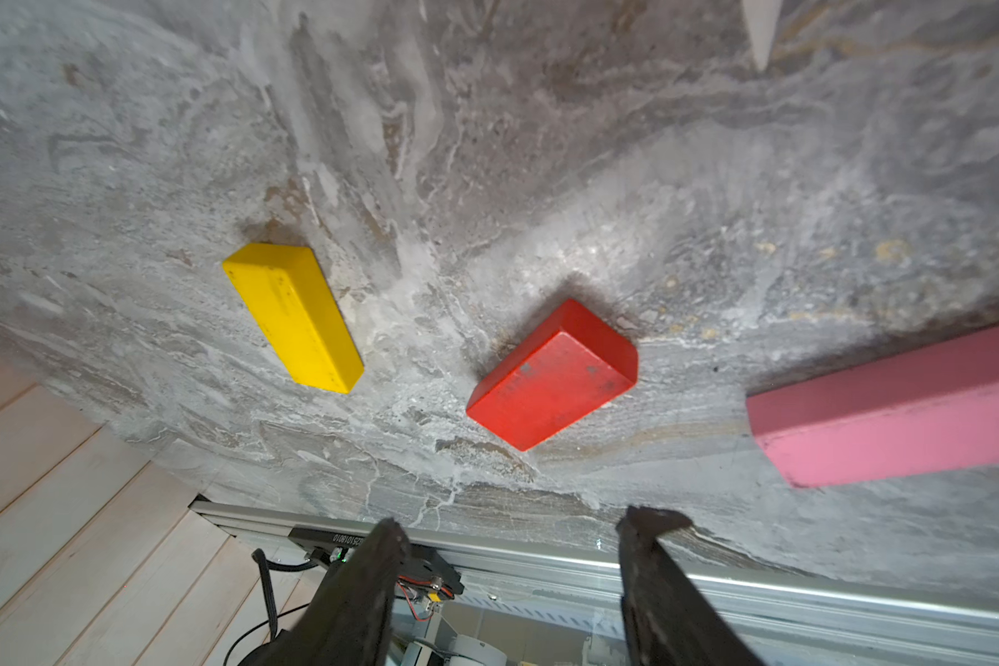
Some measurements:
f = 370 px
The pink block at pixel (910, 404) lies at roughly nine centimetres from the camera.
Distance from the claw tips to the red block at pixel (553, 374) is estimated at four centimetres.
The planar move that aligns the end effector with the pink block at pixel (910, 404) is nine centimetres right and three centimetres up.
In the tool frame, the yellow block at pixel (293, 317) is offset from the fingertips by eight centimetres left, three centimetres up and six centimetres forward.
